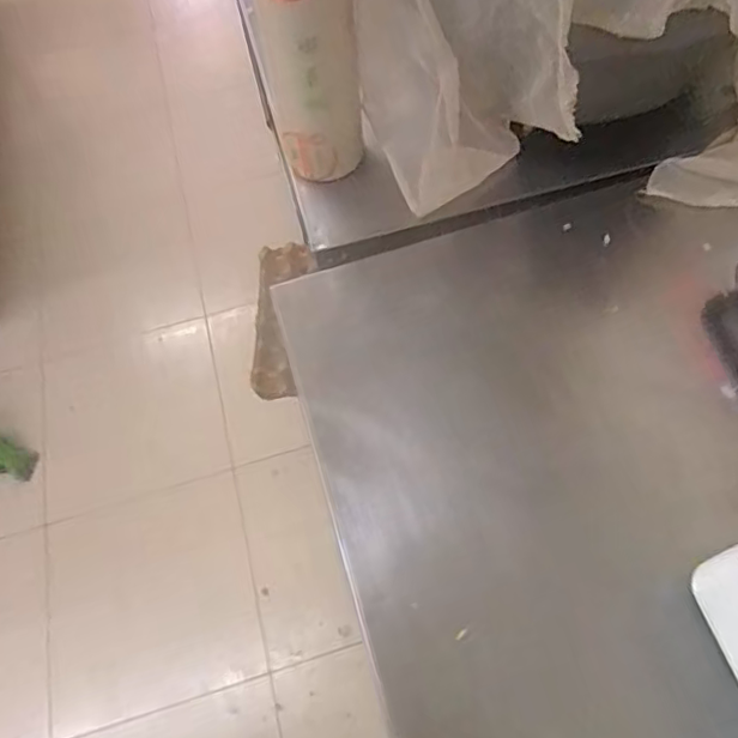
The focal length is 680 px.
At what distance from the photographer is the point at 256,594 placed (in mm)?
1419

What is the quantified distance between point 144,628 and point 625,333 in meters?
1.166

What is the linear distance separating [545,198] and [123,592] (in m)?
1.200

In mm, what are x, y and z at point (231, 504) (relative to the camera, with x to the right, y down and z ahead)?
(-291, 281, 1504)

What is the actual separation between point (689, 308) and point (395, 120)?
364mm

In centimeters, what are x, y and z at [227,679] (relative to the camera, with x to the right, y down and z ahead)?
(-26.0, 56.3, 134.2)

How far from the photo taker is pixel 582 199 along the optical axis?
693 millimetres

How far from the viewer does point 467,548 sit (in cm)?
58.2

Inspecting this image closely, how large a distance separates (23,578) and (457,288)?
1241mm

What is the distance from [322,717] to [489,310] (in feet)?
3.136

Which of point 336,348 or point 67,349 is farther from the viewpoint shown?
point 67,349

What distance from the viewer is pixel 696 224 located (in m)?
0.677

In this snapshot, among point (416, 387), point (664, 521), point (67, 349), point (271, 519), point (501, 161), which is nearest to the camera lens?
point (664, 521)

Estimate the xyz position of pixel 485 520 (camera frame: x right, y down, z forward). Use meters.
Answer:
(0.099, 0.124, 0.590)

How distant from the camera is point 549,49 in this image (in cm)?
55.3

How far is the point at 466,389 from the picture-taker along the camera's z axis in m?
0.633

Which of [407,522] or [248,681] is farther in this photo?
[248,681]

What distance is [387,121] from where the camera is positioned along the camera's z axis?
0.735 meters

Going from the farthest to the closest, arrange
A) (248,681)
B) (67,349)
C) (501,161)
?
(67,349) > (248,681) > (501,161)

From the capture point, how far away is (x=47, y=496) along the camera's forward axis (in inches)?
60.19

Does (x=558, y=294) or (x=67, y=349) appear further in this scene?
(x=67, y=349)

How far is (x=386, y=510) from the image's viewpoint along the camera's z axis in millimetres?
601
